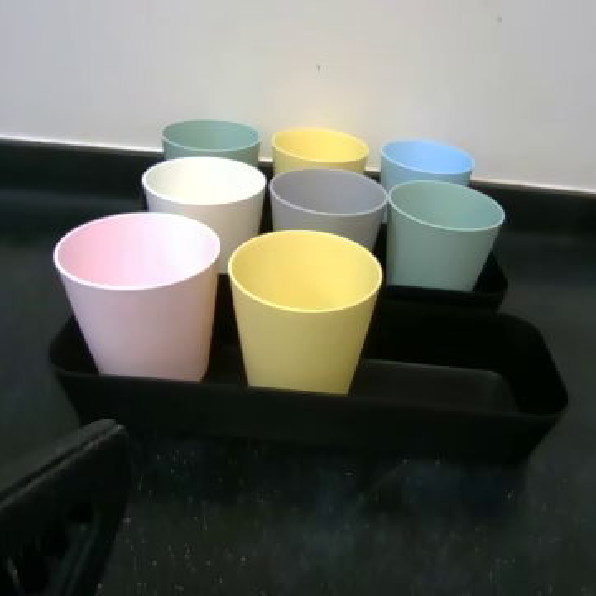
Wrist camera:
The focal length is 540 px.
Compared with the jaws, the tray located at (x=504, y=389) is off to the right.
The camera's distance to the tray located at (x=504, y=389) comes out to 329mm.
